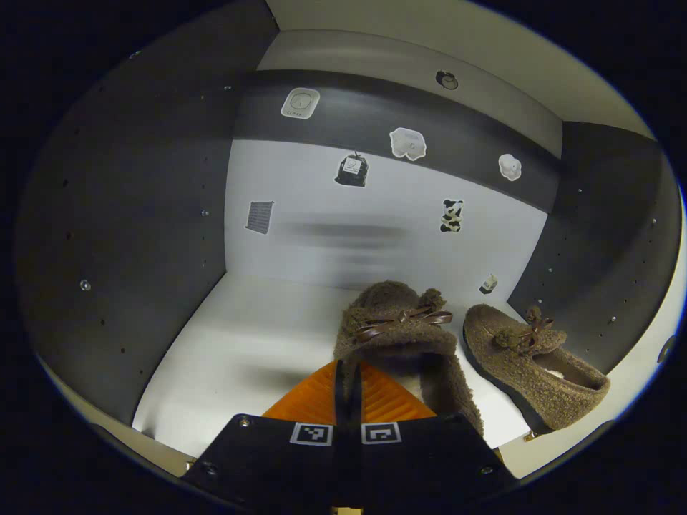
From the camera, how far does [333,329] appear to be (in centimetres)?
24.3

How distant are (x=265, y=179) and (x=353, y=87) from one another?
16.1 centimetres

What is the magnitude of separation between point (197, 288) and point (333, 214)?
0.185 m

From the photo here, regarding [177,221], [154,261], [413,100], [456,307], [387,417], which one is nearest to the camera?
[387,417]

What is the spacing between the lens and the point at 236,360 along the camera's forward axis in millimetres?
176

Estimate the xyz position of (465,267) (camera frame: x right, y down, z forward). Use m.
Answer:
(0.187, 0.016, 0.315)

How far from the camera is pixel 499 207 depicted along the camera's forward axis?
0.270m

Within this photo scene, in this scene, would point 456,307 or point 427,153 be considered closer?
point 427,153

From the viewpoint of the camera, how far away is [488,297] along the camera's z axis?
0.349m

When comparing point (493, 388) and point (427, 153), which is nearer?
point (493, 388)

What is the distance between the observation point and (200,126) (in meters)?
0.140

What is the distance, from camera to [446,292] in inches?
13.16

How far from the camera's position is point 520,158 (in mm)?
232

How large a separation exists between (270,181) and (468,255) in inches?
11.57

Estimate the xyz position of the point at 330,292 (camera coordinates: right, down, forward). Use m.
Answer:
(-0.017, 0.053, 0.304)

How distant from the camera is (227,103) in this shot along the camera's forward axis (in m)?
0.161

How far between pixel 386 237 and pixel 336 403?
0.234 metres

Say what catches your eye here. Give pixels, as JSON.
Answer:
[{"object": "shoe cabinet", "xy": [127, 214]}, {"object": "fuzzy brown shoe", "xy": [401, 330]}]
